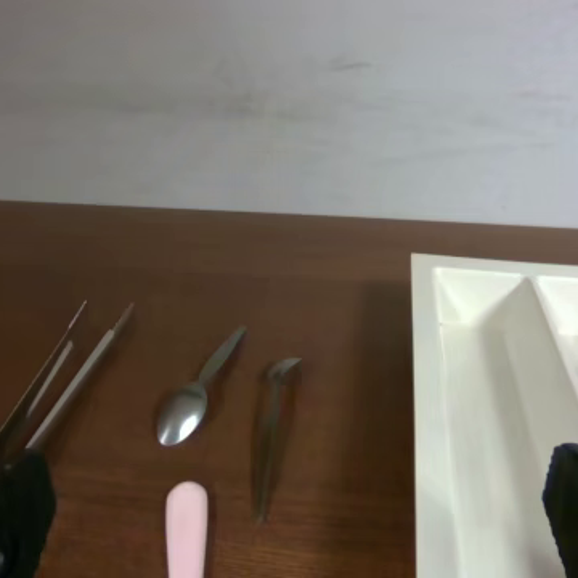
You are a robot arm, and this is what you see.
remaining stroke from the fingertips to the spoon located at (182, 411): 196mm.
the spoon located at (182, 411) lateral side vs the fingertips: Left.
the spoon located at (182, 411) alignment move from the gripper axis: 78mm left; 146mm down.
